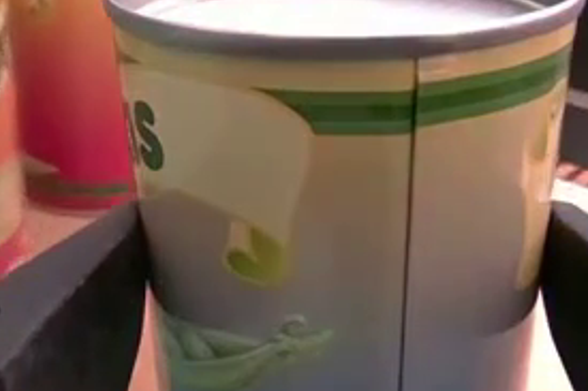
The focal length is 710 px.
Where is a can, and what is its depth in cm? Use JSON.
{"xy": [343, 214], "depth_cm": 8.1}
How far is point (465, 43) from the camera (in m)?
0.076
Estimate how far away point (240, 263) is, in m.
0.085
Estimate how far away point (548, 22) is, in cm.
8.1
